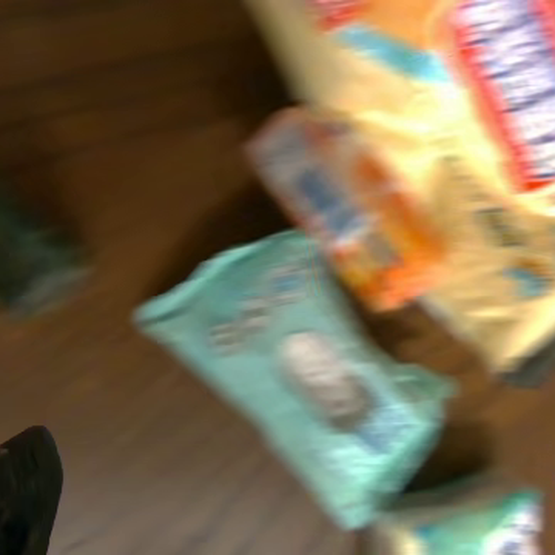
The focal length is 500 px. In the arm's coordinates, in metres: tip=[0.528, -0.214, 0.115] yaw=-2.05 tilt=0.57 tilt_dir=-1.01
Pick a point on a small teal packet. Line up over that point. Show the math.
Small teal packet: pixel (255, 322)
Where the gripper would land: (217, 378)
Gap right in the image ≈ 0.012 m
Gap up in the image ≈ 0.022 m
Image right, in the arm's axes = (cos(yaw), sin(yaw)) = (cos(-2.05), sin(-2.05)) = (-0.461, -0.887)
Image up, in the arm's axes = (-sin(yaw), cos(yaw)) = (0.887, -0.461)
Move = gap right · image right + gap up · image up = 0.012 · (-0.461, -0.887) + 0.022 · (0.887, -0.461) = (0.014, -0.021) m
New position = tip + move = (0.528, -0.214) + (0.014, -0.021) = (0.542, -0.235) m
Length of the move = √(0.014² + (-0.021)²) = 0.025 m
Lined up to begin with (within 0.02 m)? 0.025 ≥ 0.02, so no
